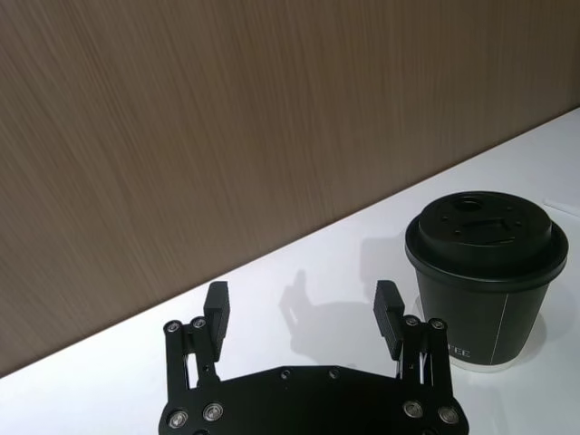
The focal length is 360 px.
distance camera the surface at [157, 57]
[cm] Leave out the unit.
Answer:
29.9
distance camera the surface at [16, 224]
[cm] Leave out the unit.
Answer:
30.0
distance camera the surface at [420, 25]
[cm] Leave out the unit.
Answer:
39.8
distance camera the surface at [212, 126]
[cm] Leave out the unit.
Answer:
34.2
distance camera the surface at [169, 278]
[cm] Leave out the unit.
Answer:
38.6
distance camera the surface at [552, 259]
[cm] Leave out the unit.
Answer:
19.2
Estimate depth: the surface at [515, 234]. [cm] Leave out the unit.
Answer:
19.9
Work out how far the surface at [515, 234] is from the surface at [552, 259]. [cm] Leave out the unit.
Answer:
2.2
